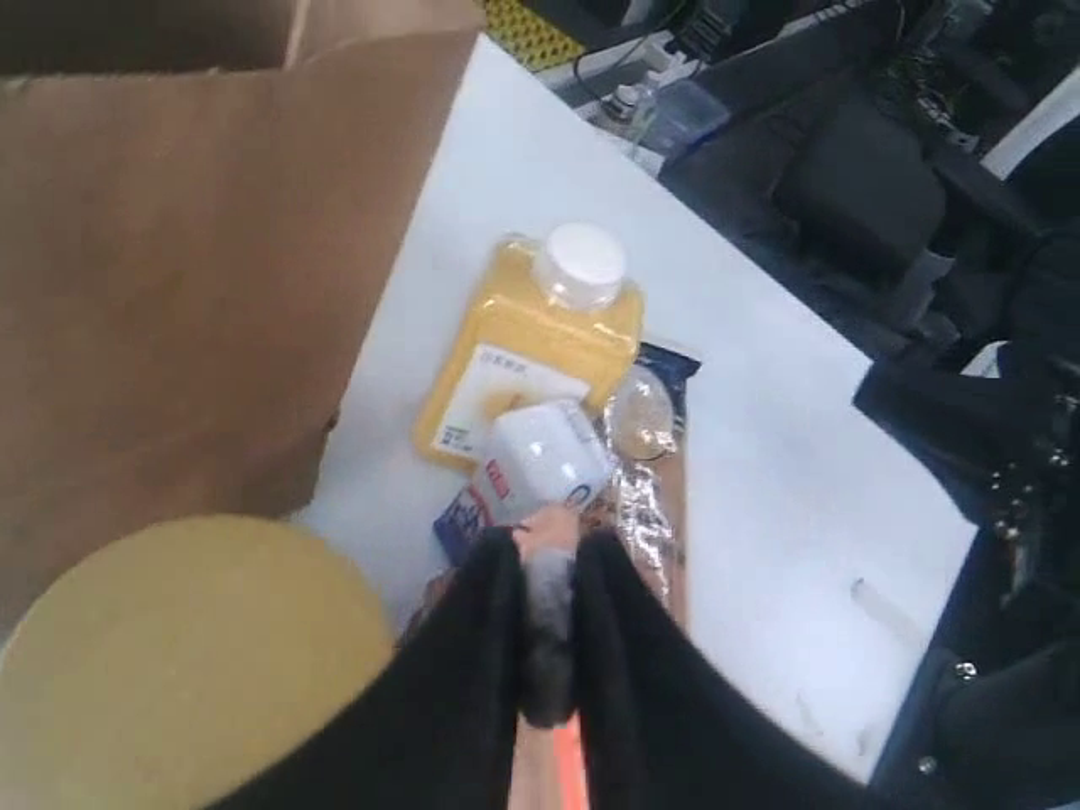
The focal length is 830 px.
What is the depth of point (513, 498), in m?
0.365
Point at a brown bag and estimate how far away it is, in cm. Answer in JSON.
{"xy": [215, 161], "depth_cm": 19.0}
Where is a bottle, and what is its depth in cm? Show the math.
Pixel: (549, 333)
Edge pixels: (464, 321), (615, 389)
Size in pixels = sqrt((615 - 464)^2 + (389 - 321)^2) = 166 px
Real size ≈ 7.9 cm
Distance = focal length * real size / size in pixels = 830 * 7.9 / 166 = 39.5 cm
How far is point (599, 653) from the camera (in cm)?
8.5
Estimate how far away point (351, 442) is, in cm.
44.5
